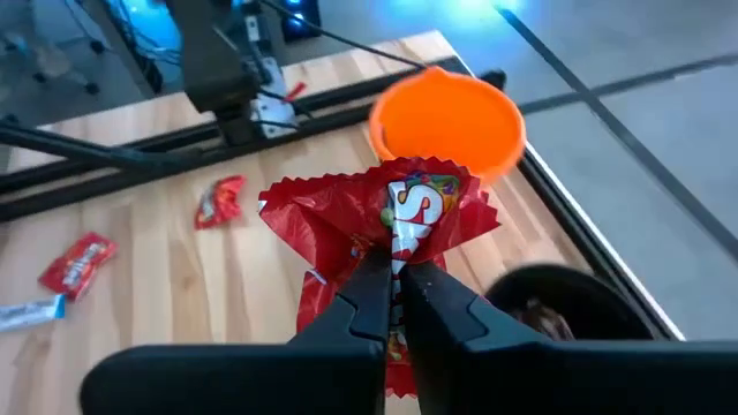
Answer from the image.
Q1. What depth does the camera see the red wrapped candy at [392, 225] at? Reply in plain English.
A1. The distance from the camera to the red wrapped candy at [392, 225] is 0.103 meters.

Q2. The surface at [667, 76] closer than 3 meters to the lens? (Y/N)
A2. Y.

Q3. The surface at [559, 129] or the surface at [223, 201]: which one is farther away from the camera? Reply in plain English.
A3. In terms of distance to the camera, between the surface at [559, 129] and the surface at [223, 201] the larger belongs to the surface at [559, 129].

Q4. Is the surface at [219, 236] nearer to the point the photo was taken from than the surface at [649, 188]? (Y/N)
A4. Y.

